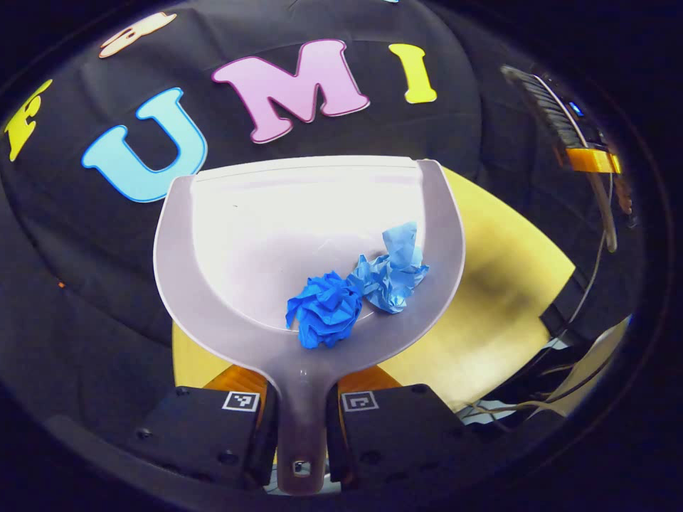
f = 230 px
Tell me which of point (253,396) and point (229,173) is more distant from the lens.
Of point (253,396) and point (229,173), the one with the larger depth is point (229,173).
How far away from the viewer does the dustpan at (272,235) sit?
The z-distance from the camera to the dustpan at (272,235) is 14.8 centimeters.
how far away is point (263,187) from the camera in this shot
Point (263,187) lies at roughly 14.6 centimeters from the camera.
what is distance of point (383,395) to the camera
The camera sees point (383,395) at a depth of 7.4 centimeters.
Determine the distance from the dustpan at (272,235) to point (272,291).
Between the dustpan at (272,235) and point (272,291), the distance is 4.3 centimeters.
depth of point (398,209)
Point (398,209) has a depth from the camera of 16.0 centimeters.
